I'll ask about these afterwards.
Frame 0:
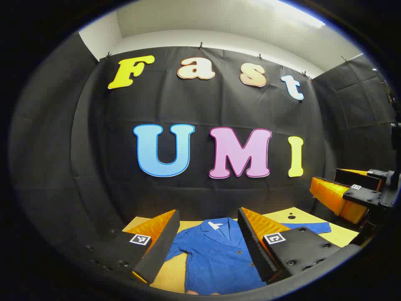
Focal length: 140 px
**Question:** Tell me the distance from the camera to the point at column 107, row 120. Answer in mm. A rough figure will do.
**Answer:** 668 mm.

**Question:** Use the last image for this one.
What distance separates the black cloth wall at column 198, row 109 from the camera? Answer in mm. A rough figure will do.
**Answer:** 738 mm.

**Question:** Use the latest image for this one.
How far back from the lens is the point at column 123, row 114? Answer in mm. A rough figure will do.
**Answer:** 681 mm.

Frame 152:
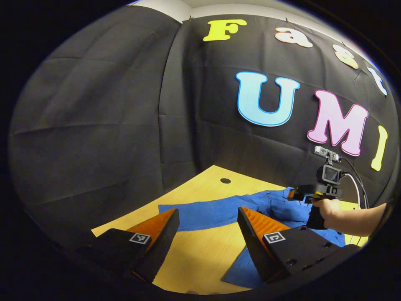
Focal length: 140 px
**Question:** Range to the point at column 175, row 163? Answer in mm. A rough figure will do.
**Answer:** 911 mm.

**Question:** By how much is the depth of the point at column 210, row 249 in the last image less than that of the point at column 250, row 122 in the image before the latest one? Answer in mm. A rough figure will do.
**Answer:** 506 mm.

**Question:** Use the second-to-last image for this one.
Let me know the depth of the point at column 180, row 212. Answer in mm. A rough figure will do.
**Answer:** 713 mm.

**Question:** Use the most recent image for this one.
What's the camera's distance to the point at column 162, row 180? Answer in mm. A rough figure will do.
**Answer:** 904 mm.

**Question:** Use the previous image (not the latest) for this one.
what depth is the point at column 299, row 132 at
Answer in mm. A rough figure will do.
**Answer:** 757 mm.

